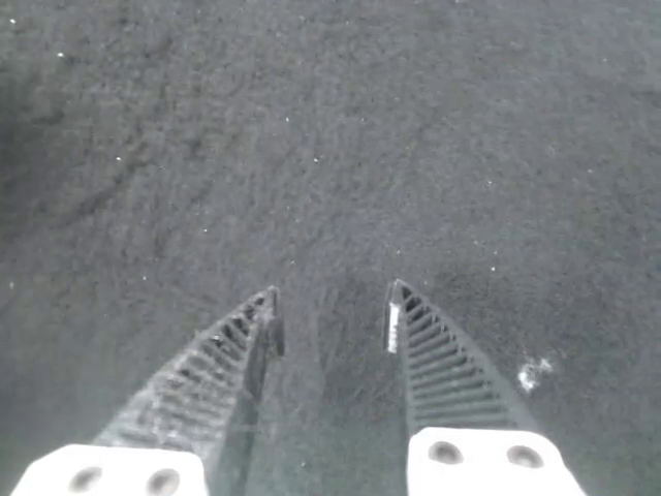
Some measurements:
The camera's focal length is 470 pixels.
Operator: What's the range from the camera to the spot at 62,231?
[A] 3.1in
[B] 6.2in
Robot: [B]
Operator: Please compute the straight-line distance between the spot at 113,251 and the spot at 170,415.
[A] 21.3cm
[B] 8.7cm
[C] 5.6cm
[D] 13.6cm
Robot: [B]
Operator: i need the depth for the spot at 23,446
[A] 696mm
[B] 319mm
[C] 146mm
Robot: [C]
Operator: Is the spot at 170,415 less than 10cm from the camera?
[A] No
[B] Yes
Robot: [B]
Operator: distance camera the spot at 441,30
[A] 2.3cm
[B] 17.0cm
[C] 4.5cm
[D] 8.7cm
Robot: [B]
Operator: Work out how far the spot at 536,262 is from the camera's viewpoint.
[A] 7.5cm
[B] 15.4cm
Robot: [B]
